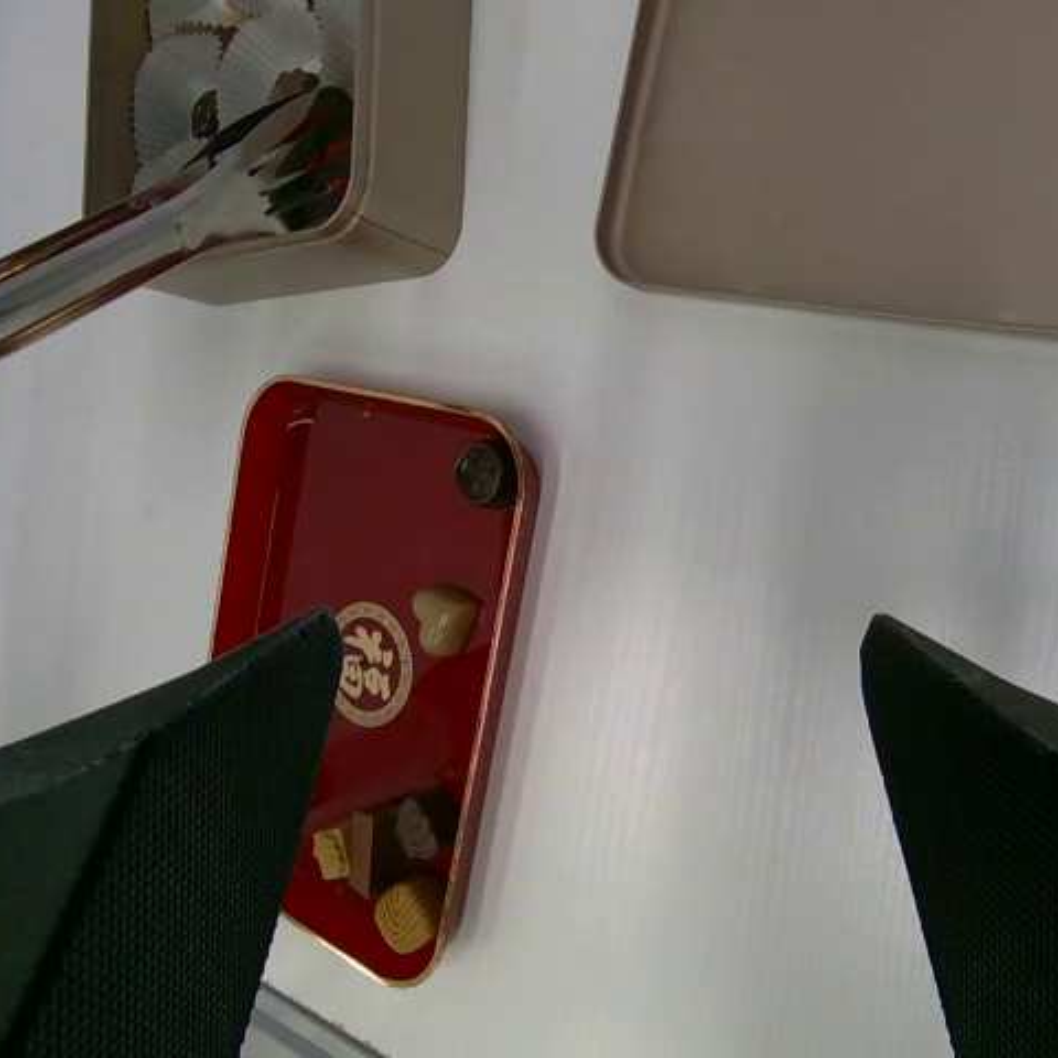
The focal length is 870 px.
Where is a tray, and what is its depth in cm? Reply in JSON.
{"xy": [347, 508], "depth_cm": 39.3}
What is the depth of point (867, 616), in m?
0.277
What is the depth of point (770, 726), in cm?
29.3
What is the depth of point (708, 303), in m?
0.307
